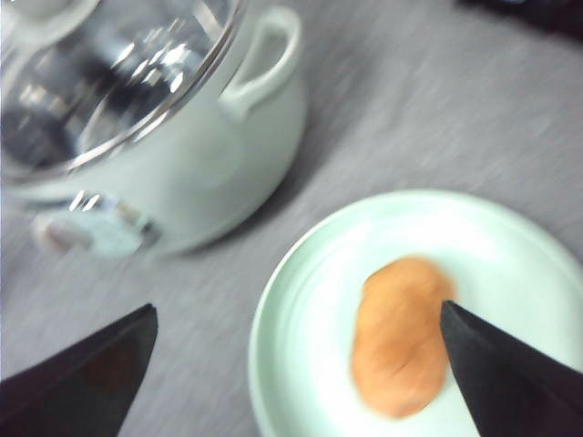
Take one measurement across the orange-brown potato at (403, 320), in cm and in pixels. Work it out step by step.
Actual size ~ 8.3 cm
Edge pixels: (392, 416), (412, 257)
Size in the image = sqrt((412 - 392)**2 + (416 - 257)**2) = 160 px
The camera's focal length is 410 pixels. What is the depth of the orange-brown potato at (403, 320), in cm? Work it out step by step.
Distance from the camera = focal length * actual size / size in the image = 410 * 8.3 / 160 = 21.3 cm
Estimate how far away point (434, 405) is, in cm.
23.9
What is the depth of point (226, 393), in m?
0.288
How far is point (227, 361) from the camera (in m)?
0.298
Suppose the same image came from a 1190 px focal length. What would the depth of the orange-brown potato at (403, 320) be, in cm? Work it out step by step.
Distance from the camera = focal length * actual size / size in the image = 1190 * 8.3 / 160 = 61.7 cm
